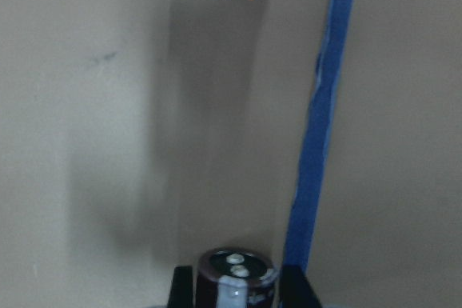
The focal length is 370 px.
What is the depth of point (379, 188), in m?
0.153
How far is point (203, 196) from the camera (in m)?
0.152
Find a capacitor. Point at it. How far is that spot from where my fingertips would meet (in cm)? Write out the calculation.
Where the fingertips would meet: at (237, 288), depth ~ 16.0 cm
Capacitor: at (235, 286), depth ~ 12.7 cm
Ahead = object depth - fingertip depth = 12.7 - 16.0 = -3.3 cm
Right of the fingertips ~ -0.3 cm
Down from the fingertips ~ -1.3 cm
Straight-line distance = sqrt(ahead**2 + right**2 + down**2) = sqrt((-3.3)**2 + (-0.3)**2 + (-1.3)**2) = 3.6 cm
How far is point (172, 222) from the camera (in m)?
0.153
